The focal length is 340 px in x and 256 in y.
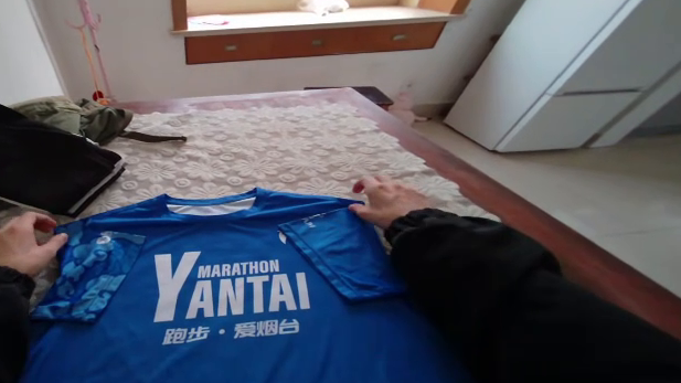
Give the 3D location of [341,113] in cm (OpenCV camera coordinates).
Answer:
(-0.3, -26.6, 97.2)

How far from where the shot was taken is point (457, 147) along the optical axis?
9.310 feet

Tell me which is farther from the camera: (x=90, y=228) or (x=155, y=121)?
(x=155, y=121)

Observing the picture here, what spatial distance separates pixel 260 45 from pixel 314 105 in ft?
4.274

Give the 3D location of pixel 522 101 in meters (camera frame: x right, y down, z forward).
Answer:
(0.864, -0.629, 2.389)

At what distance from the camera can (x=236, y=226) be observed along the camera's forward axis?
0.524m

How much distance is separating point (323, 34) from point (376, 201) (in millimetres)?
1955

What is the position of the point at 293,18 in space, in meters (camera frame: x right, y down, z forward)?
(-0.255, -1.291, 2.011)

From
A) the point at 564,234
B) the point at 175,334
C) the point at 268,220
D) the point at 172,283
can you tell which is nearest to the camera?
the point at 175,334

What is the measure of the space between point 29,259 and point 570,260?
718 mm

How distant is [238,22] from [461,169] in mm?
1684

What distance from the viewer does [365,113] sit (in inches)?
39.22

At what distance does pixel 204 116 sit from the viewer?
32.69 inches

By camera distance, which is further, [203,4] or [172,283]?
[203,4]

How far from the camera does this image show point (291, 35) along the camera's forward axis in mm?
2029

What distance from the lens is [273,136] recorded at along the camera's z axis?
0.803m

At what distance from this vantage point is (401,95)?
268.8 cm

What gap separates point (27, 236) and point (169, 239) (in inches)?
7.78

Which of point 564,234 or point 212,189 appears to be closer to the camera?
point 212,189

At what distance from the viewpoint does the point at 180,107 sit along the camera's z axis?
861 millimetres

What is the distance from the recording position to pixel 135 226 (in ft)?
1.521

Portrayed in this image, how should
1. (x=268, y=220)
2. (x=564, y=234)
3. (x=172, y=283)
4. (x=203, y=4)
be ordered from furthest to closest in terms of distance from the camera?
(x=203, y=4) > (x=564, y=234) > (x=268, y=220) > (x=172, y=283)

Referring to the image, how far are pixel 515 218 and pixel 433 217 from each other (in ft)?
0.882
